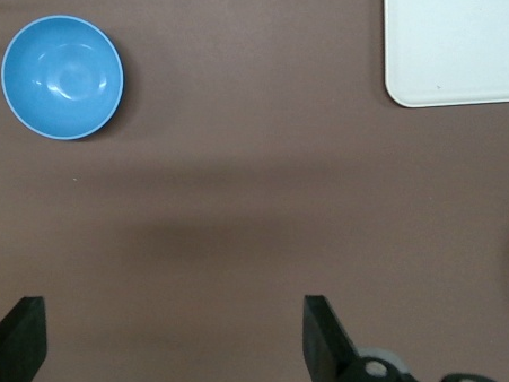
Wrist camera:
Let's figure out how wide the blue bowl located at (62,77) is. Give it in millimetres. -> 134 mm
